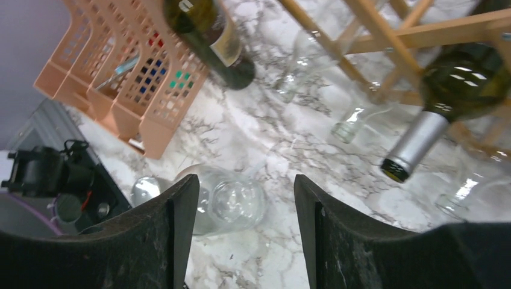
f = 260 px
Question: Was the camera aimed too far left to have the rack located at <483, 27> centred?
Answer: Yes.

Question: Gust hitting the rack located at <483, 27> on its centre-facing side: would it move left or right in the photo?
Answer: Right.

